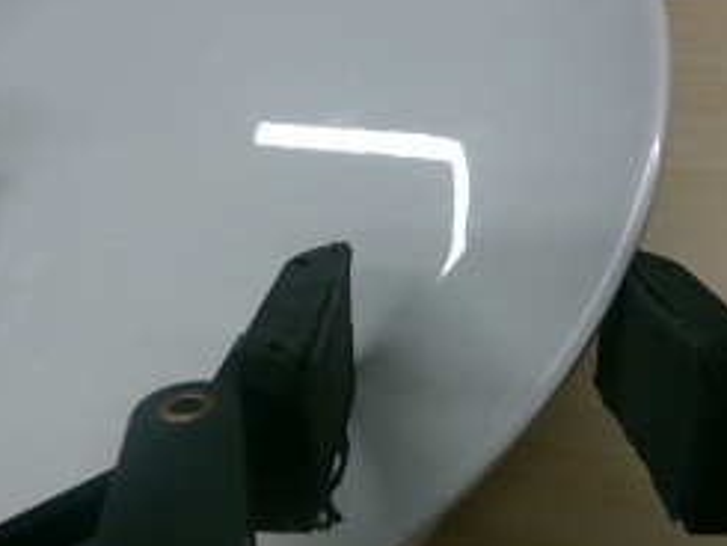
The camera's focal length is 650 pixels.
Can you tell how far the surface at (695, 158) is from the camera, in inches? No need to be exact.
Looking through the camera, the surface at (695, 158) is about 7 in away.
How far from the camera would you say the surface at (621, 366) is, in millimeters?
From the lens, the surface at (621, 366) is about 84 mm away.
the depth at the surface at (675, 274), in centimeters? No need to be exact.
The surface at (675, 274) has a depth from the camera of 8 cm.
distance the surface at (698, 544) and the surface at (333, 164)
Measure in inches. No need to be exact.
The distance of the surface at (698, 544) from the surface at (333, 164) is about 4 in.
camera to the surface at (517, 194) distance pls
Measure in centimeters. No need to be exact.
The distance from the camera to the surface at (517, 194) is 9 cm.
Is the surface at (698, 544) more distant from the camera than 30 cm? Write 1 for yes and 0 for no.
0
